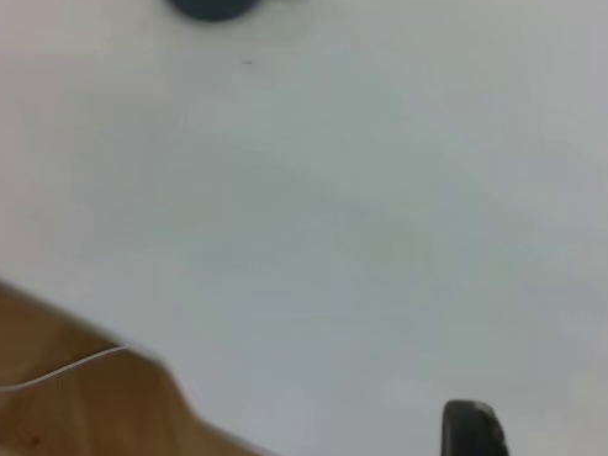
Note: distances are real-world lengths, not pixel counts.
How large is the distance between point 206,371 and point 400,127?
0.242 metres

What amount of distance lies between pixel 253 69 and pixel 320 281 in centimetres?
19.8

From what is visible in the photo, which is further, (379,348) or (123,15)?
(123,15)

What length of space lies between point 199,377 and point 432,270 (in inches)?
6.98

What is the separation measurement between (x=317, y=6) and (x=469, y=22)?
0.425ft

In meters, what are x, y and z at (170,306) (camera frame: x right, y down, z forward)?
(-0.092, 0.054, 0.519)

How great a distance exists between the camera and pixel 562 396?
48.3cm

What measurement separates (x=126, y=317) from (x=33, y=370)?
107.4 centimetres

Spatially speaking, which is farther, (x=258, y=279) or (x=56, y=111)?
(x=56, y=111)

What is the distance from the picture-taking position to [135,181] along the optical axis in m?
0.568

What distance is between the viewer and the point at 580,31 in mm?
632

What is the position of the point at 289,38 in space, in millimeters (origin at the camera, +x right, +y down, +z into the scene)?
(-12, -158, 634)

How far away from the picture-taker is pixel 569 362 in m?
0.494

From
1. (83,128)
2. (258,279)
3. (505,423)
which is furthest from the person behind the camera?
(83,128)

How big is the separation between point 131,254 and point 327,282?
14.1cm

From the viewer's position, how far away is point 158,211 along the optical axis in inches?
21.86

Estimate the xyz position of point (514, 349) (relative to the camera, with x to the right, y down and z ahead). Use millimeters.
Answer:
(141, 82, 499)

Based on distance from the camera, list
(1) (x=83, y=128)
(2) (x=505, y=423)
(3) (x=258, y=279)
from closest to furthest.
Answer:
1. (2) (x=505, y=423)
2. (3) (x=258, y=279)
3. (1) (x=83, y=128)

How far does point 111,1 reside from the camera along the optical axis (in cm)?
65.6

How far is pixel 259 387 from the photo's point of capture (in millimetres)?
490

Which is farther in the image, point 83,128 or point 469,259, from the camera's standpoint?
point 83,128

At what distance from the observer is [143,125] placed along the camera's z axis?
0.593 metres

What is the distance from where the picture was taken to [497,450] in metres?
0.104
